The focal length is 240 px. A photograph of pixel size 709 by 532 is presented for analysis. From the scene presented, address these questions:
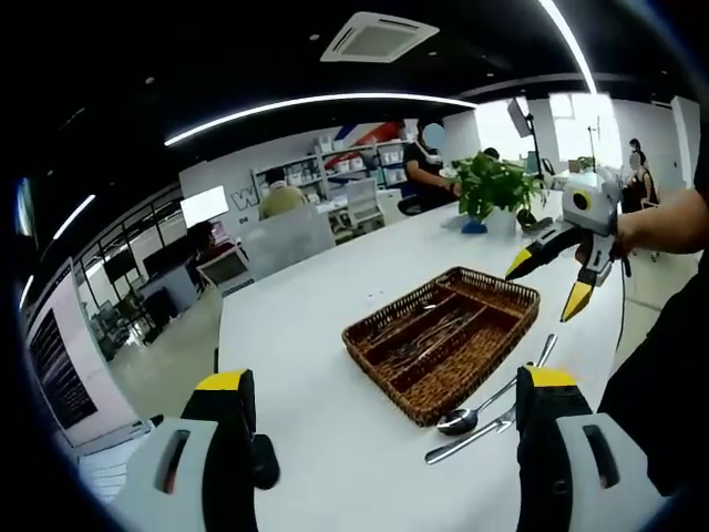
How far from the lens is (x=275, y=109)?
11.103ft

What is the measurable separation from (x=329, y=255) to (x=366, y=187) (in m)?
2.031

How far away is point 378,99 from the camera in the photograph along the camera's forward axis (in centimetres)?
435.3

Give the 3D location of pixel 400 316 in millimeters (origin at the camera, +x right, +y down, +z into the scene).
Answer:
(52, 99, 527)

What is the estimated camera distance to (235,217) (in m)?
4.516

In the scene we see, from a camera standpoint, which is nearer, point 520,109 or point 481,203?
point 481,203

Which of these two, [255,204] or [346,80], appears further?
[255,204]

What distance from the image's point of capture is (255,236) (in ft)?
3.447

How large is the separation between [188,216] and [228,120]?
1.954 metres

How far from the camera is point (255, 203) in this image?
4.666 meters

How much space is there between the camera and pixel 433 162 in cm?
164.2

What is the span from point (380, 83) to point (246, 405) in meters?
4.995

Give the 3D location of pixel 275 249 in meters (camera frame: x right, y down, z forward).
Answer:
(-0.514, -0.115, 1.095)

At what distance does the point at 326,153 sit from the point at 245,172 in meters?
1.936

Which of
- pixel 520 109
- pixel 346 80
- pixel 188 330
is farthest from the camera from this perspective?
pixel 346 80

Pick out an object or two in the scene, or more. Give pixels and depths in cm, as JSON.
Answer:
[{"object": "seated person", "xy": [283, 200], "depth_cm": 208.4}, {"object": "white table", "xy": [321, 321], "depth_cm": 59.7}, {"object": "leafy green plant", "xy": [493, 188], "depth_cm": 71.7}]

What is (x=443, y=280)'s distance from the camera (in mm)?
580

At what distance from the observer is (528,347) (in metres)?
0.349
